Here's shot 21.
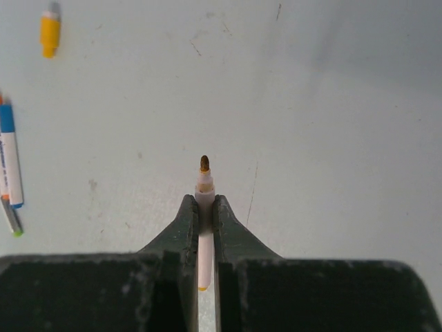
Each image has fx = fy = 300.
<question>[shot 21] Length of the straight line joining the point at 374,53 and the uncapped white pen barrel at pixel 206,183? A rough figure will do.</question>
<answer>Roughly 144 mm.</answer>
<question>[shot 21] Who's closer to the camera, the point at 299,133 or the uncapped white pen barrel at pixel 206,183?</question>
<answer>The uncapped white pen barrel at pixel 206,183.</answer>
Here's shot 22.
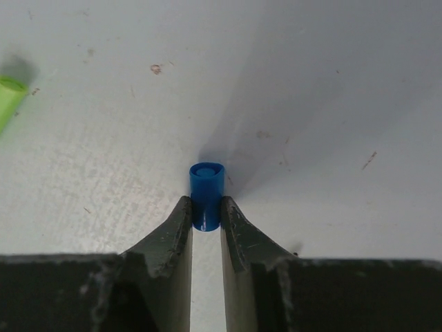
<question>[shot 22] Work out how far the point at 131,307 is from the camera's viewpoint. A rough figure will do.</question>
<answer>Roughly 49 mm.</answer>
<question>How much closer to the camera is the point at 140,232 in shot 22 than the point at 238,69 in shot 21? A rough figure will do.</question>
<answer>60 mm.</answer>
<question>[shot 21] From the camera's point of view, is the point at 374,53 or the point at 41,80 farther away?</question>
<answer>The point at 41,80.</answer>
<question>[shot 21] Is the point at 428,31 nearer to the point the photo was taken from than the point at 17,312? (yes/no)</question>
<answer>No.</answer>
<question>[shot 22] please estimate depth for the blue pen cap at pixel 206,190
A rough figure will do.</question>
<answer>Roughly 135 mm.</answer>
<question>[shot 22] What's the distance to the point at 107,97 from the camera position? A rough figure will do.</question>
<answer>Roughly 129 mm.</answer>
